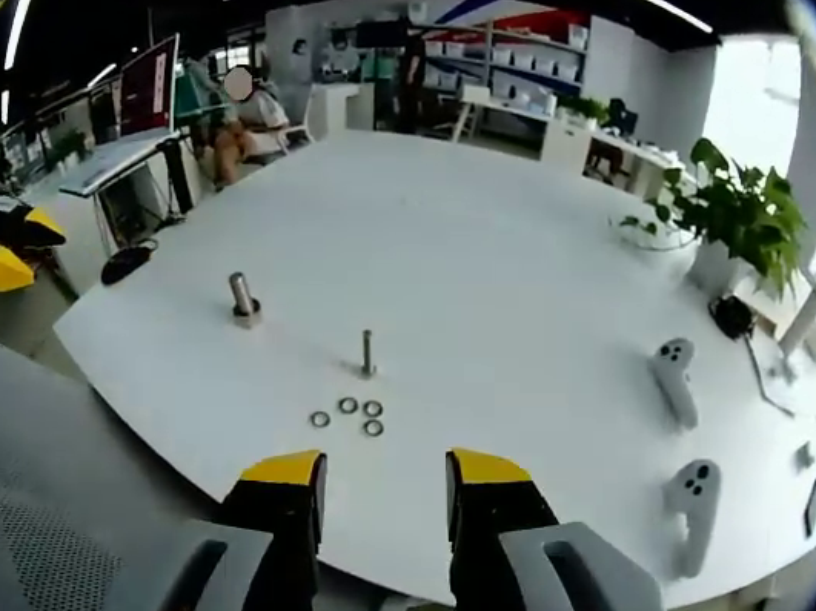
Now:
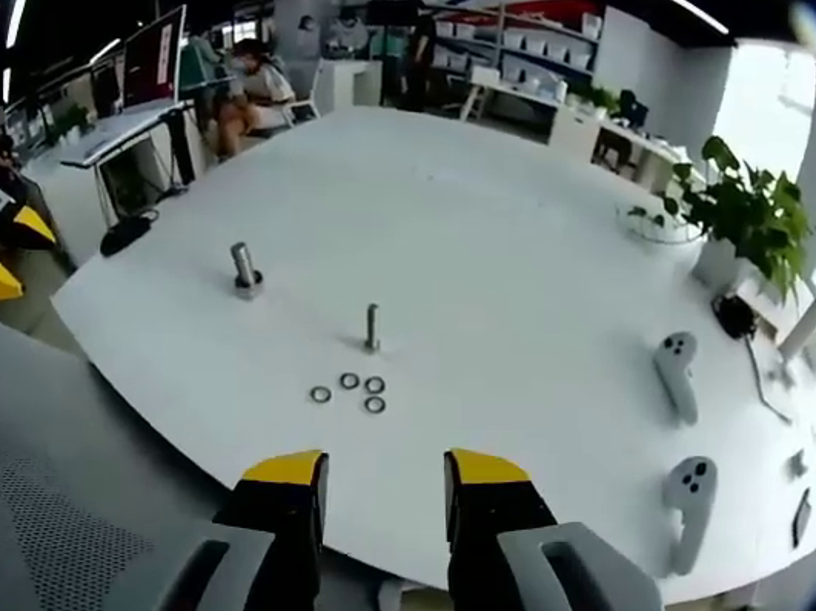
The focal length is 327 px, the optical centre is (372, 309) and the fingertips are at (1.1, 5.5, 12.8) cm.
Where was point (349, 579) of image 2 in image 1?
[350, 597]
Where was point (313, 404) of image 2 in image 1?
[313, 428]
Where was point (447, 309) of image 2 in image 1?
[442, 330]
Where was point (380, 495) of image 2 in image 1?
[380, 513]
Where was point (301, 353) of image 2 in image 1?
[299, 380]
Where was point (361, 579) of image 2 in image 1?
[363, 598]
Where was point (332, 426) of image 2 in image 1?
[332, 448]
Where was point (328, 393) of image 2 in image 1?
[327, 418]
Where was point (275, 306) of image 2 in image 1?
[273, 333]
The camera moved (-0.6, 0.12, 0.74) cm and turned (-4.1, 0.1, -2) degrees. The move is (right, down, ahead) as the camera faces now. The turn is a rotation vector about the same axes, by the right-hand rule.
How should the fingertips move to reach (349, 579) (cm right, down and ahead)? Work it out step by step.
Match in image 1: (350, 597)
Lens distortion: too large to triangulate
Estimated depth ~ 17.5 cm
Right of the camera ~ -1.6 cm
Down from the camera ~ 19.5 cm
Offset = (right, down, depth) - fingertips = (-1.6, 19.5, 17.5) - (1.1, 5.5, 12.8) = (-2.7, 14.0, 4.7) cm
Between the fingers? no
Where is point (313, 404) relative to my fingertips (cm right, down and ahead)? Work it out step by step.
Match in image 1: (313, 428)
Lens distortion: small
With the camera's turn undone = (313, 428) rotated by (4.1, -0.1, 2) degrees = (310, 400)
Disparity in y = 400 - 404 = -4 px, too small to triangulate
Estimated depth ~ 27.3 cm
Right of the camera ~ -5.1 cm
Down from the camera ~ 8.3 cm
Offset = (right, down, depth) - fingertips = (-5.1, 8.3, 27.3) - (1.1, 5.5, 12.8) = (-6.2, 2.8, 14.5) cm
Between the fingers? no
